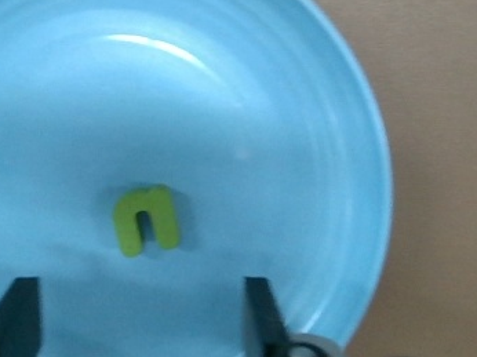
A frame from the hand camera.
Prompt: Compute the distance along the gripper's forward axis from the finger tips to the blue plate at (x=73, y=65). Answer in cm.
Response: 4.2

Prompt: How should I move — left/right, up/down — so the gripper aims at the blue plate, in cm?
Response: left 2.7, up 7.2

